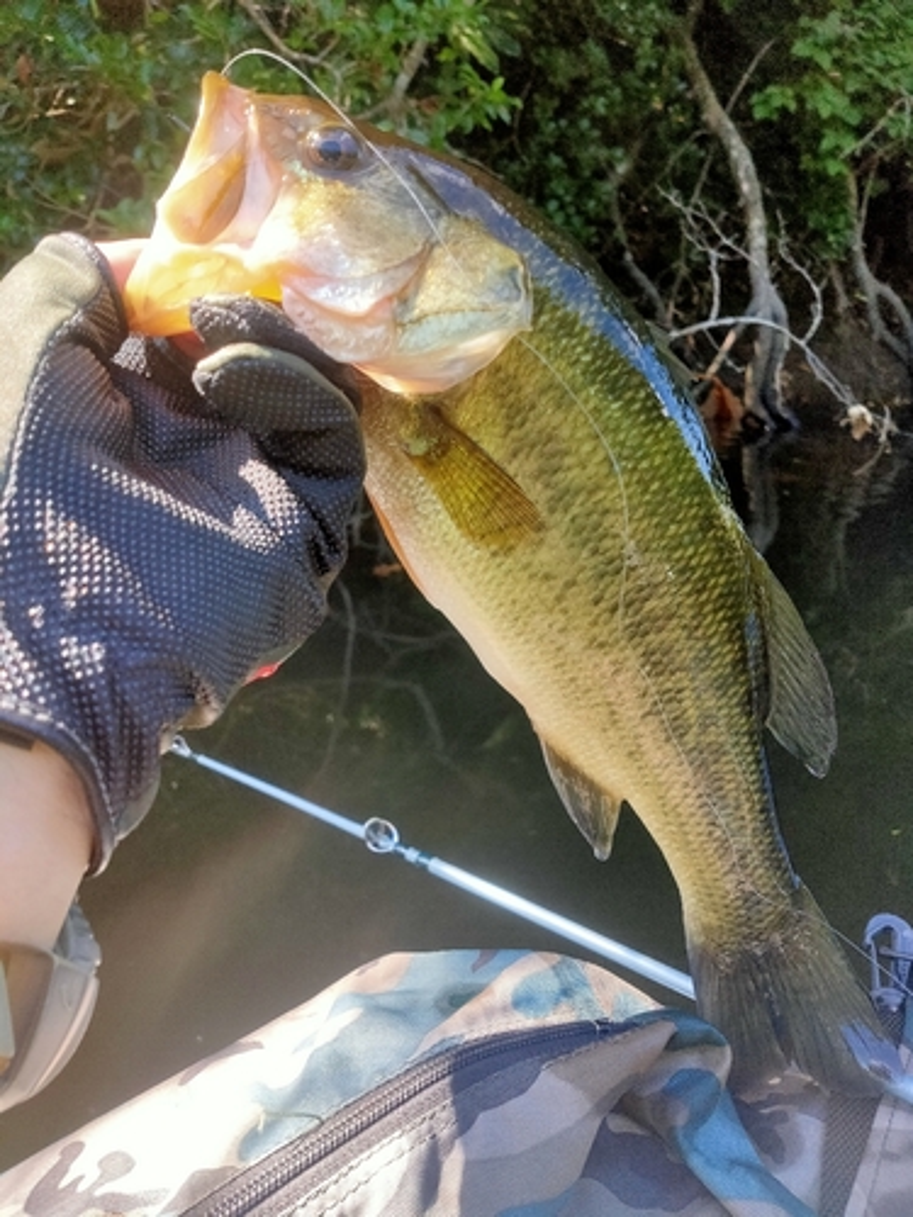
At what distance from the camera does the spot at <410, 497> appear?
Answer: Approx. 18.4 inches.
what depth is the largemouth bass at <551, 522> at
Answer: Approx. 18.4 inches.
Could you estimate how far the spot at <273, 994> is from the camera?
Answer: Approx. 26.2 inches.
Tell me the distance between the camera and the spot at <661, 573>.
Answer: Approx. 18.8 inches.
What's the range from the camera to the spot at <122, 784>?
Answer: Approx. 14.1 inches.
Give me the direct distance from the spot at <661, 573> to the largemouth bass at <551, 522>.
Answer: Approx. 1.4 inches.
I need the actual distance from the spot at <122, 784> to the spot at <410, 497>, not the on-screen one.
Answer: Approx. 5.6 inches.
